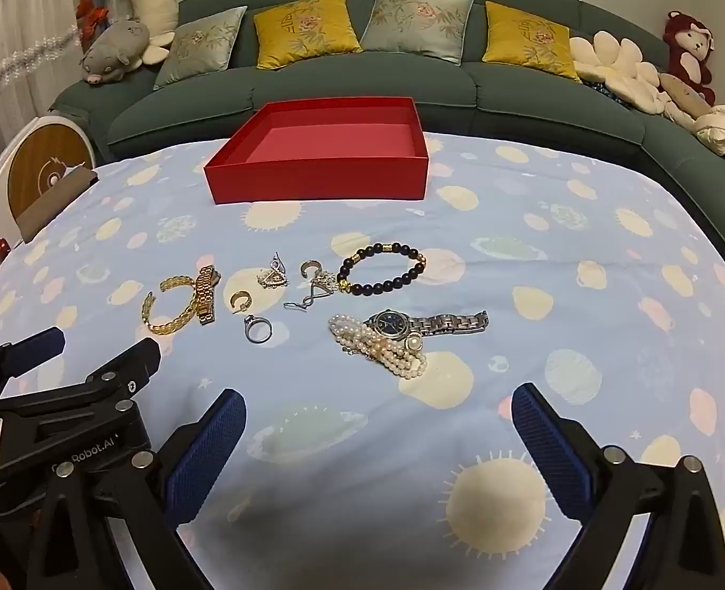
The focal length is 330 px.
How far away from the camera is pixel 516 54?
91.5 cm

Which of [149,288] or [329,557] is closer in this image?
[329,557]

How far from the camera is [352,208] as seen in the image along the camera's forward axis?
32.0cm

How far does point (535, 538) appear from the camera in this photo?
0.12 m

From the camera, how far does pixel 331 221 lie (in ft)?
1.01

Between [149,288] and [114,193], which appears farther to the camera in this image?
[114,193]

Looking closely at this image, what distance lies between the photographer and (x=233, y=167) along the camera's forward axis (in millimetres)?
304

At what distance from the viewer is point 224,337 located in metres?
0.22

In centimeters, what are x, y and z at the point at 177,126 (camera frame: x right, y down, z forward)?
(-65.3, -58.0, 89.2)

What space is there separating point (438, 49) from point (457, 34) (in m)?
0.12

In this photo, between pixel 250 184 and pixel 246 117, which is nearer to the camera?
pixel 250 184

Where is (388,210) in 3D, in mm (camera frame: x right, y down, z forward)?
(26, -84, 316)

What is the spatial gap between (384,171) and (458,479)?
27.0 centimetres

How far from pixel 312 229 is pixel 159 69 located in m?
1.60

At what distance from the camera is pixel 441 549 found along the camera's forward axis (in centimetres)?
12.8

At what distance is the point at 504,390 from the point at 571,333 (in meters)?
0.08

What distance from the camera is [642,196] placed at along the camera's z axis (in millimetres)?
357

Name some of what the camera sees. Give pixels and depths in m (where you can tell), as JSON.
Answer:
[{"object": "silver ring", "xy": [258, 329]}, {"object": "pearl strand", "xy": [382, 346]}, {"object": "dark bead bracelet", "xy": [382, 270]}, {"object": "silver watch", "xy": [423, 323], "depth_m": 0.225}, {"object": "gold bangle", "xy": [170, 305]}, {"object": "gold watch band", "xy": [205, 295]}]
